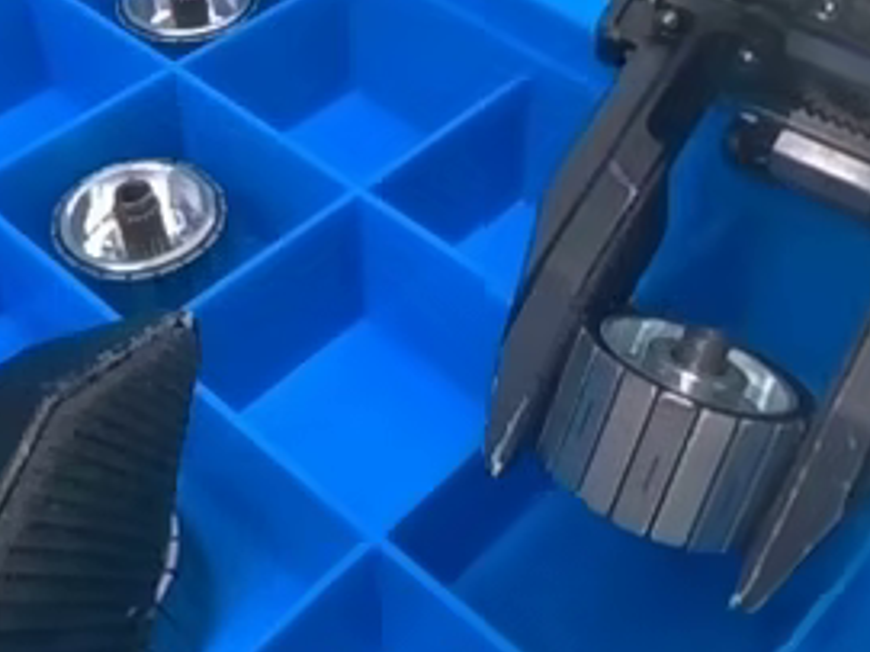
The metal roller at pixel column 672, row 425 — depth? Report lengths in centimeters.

17.3

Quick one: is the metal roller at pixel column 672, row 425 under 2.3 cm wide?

No

